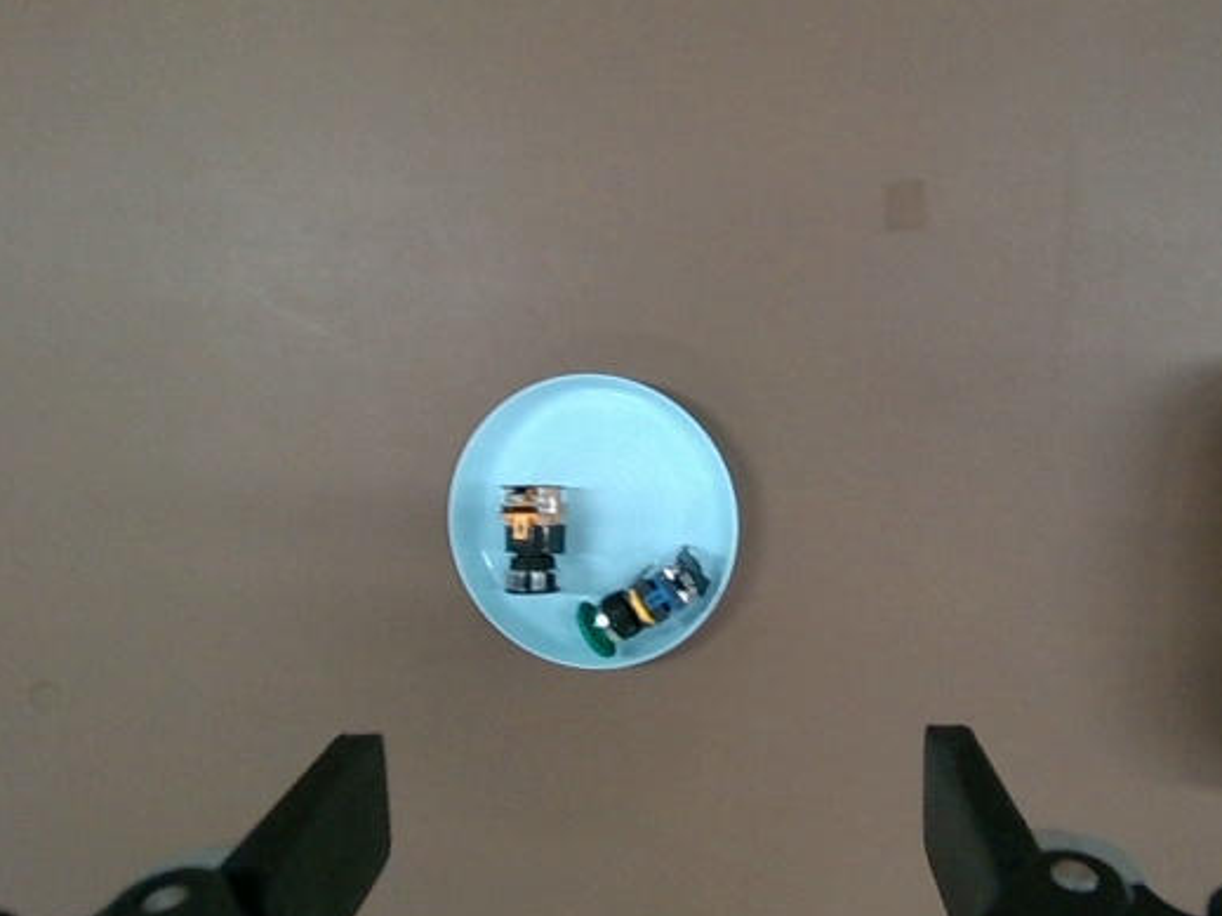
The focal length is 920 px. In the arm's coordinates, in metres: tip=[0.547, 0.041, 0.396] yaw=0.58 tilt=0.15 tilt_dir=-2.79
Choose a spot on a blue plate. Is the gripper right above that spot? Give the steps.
Blue plate: at (641, 467)
Where the gripper would land: (802, 471)
Gap right in the picture ≈ -0.100 m
Gap up in the picture ≈ 0.002 m
Picture right, in the arm's axes = (cos(yaw), sin(yaw)) = (cos(0.58), sin(0.58)) = (0.836, 0.548)
Picture up, in the arm's axes = (-sin(yaw), cos(yaw)) = (-0.548, 0.836)
Move = gap right * picture right + gap up * picture up = -0.100 * (0.836, 0.548) + 0.002 * (-0.548, 0.836) = (-0.085, -0.053) m
Target = tip + move = (0.547, 0.041) + (-0.085, -0.053) = (0.462, -0.012) m
Distance to move = sqrt((-0.085)^2 + (-0.053)^2) = 0.100 m
Lined up (within 0.02 m)? 0.100 >= 0.02, so no
